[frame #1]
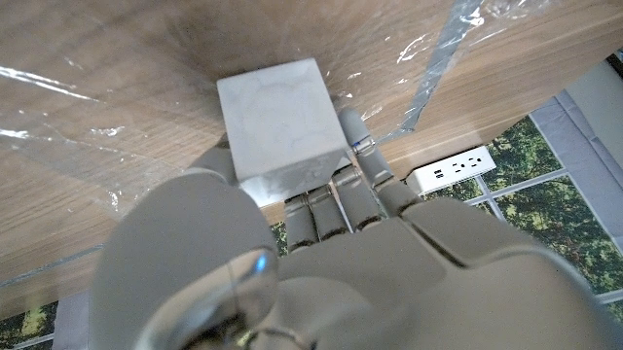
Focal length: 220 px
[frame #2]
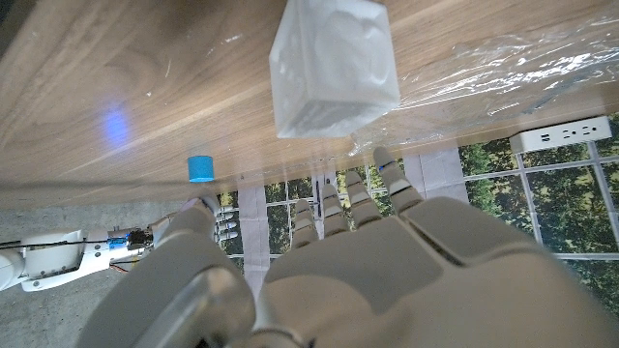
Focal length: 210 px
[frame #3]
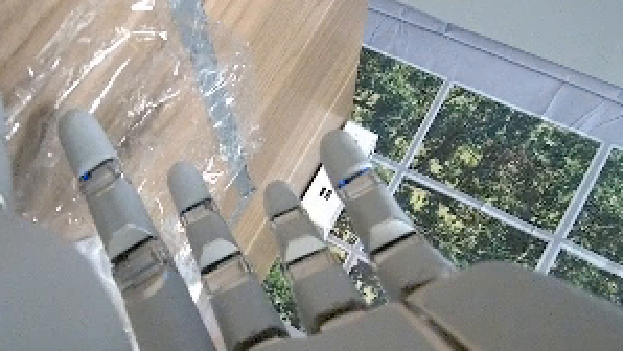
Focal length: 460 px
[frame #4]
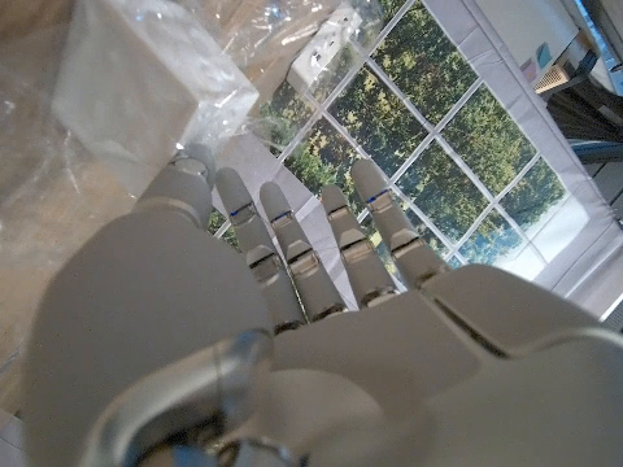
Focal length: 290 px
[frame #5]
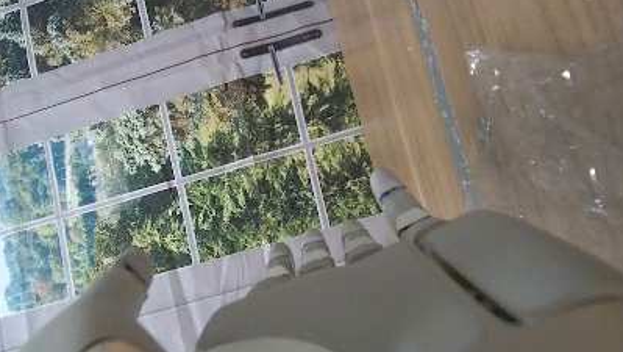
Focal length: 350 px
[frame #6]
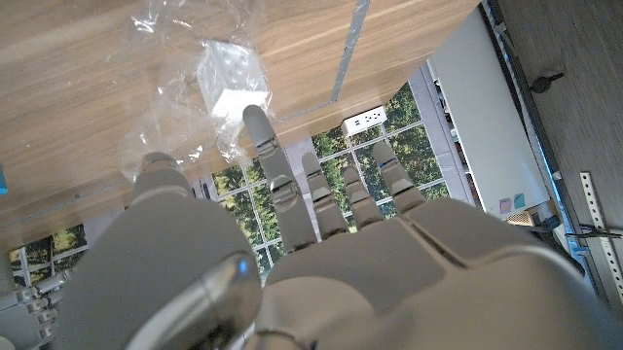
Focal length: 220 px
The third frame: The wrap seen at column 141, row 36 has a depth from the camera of seven inches.
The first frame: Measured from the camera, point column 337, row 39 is four inches away.
